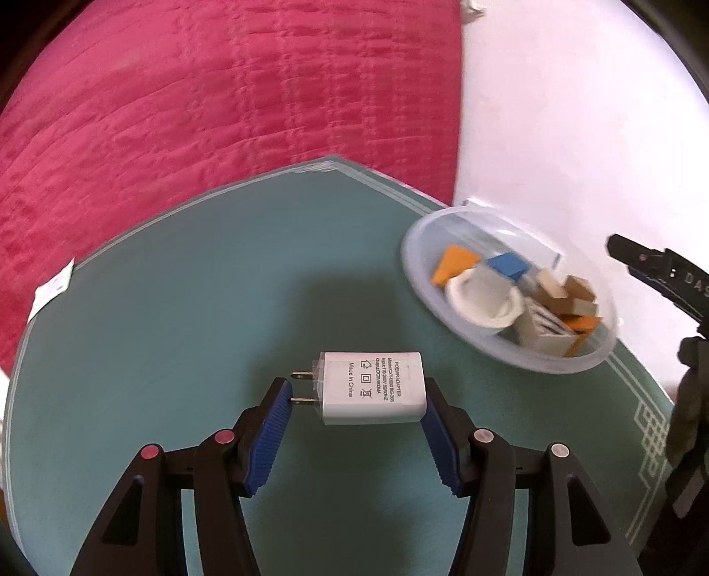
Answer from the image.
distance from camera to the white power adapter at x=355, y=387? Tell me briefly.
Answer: The white power adapter at x=355, y=387 lies at roughly 109 mm from the camera.
